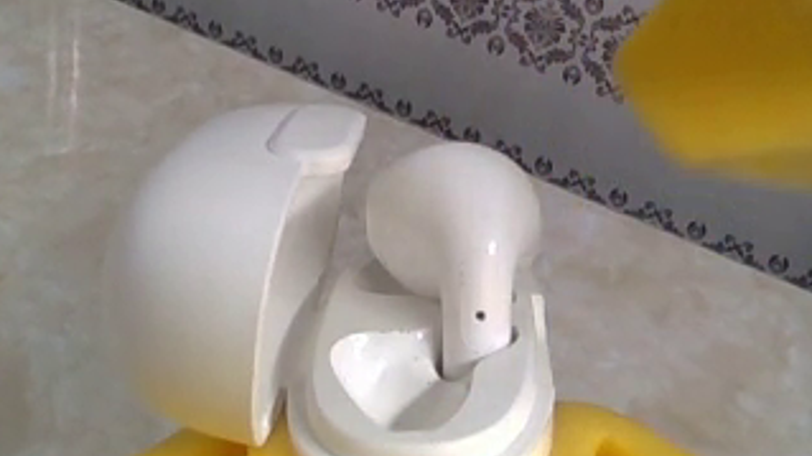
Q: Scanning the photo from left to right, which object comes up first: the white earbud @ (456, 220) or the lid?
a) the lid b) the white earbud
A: a
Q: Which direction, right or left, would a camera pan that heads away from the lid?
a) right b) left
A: a
